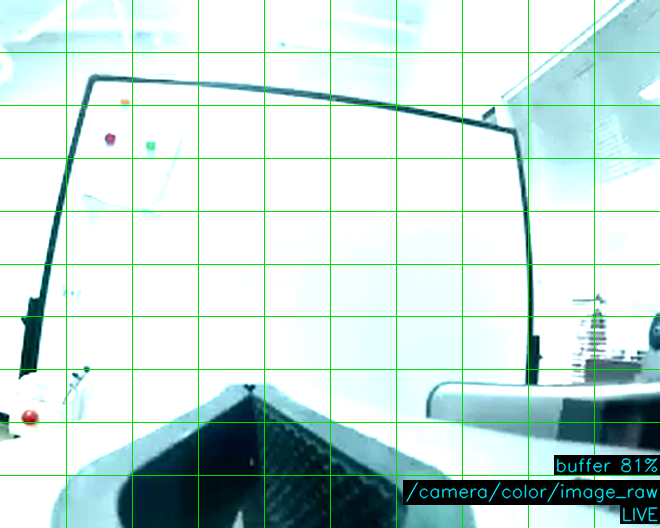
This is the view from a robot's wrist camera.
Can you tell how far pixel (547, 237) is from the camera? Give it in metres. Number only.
1.85
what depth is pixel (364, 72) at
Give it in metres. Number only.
2.94
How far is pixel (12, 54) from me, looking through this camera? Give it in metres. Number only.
1.90
